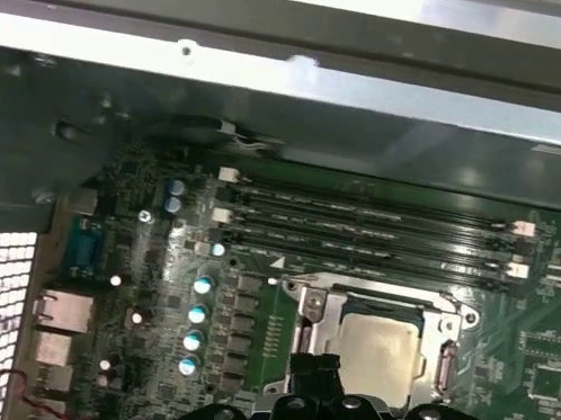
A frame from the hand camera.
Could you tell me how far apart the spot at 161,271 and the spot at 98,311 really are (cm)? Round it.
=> About 4 cm.
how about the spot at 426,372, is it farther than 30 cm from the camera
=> Nope.
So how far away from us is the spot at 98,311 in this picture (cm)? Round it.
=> About 22 cm.
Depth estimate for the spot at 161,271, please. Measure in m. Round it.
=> About 0.23 m.
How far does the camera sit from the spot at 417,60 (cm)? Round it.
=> About 8 cm.
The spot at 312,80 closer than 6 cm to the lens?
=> Nope.
